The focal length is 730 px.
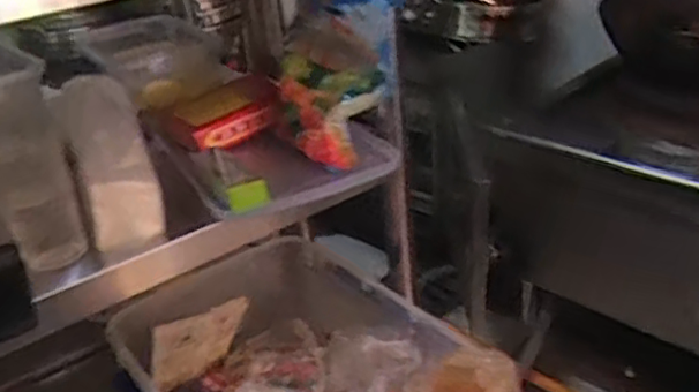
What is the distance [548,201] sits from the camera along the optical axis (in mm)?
1521

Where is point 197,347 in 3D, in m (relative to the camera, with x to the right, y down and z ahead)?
(-0.182, 0.182, 0.880)

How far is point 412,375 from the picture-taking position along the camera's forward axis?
0.853 metres

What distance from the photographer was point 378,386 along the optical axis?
2.803 feet

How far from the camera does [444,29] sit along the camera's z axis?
207.9 centimetres

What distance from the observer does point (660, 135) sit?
148.1 centimetres

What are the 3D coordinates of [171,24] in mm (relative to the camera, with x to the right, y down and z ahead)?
(-295, -283, 1213)

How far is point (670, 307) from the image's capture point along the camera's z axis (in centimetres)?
147.8

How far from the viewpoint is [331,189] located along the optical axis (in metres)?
0.791

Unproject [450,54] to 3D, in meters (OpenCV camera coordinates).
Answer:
(0.288, -0.403, 2.089)

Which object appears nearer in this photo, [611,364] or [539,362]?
[611,364]

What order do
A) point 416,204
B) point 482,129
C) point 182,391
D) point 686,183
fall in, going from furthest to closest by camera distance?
point 416,204
point 482,129
point 686,183
point 182,391

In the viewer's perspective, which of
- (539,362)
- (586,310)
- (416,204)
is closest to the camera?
(586,310)

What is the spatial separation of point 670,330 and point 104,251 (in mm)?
1208

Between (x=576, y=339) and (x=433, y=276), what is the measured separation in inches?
29.71

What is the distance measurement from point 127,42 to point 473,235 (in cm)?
92.3

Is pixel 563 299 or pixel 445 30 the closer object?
pixel 563 299

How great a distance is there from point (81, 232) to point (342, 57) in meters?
0.337

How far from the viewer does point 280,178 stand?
3.030 ft

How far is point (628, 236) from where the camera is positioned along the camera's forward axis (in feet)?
4.807

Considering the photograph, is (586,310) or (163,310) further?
(586,310)

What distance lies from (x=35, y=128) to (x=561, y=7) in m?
1.569

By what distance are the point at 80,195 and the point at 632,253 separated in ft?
3.747
